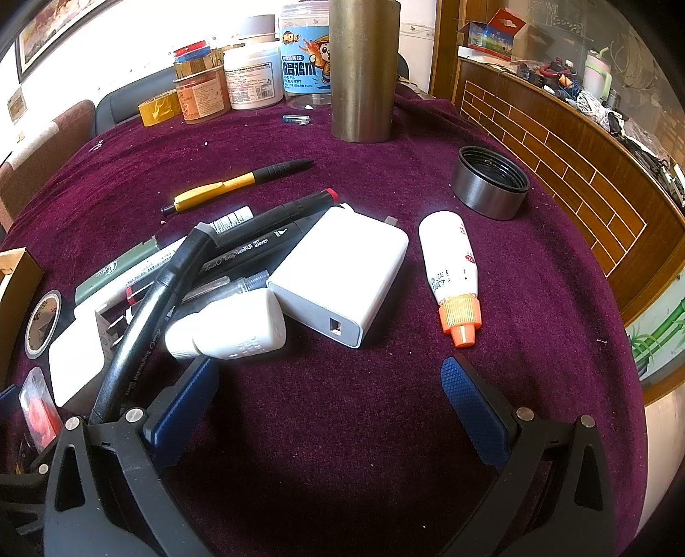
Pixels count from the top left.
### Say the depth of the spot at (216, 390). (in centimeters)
Approx. 9.9 centimeters

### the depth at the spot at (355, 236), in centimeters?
Approx. 11.8 centimeters

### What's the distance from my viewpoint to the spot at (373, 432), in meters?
Approx. 0.091 meters

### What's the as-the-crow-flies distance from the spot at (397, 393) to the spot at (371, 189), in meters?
Approx. 0.138 meters

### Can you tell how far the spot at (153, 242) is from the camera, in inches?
Approx. 5.5 inches

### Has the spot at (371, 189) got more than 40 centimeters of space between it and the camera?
Nope

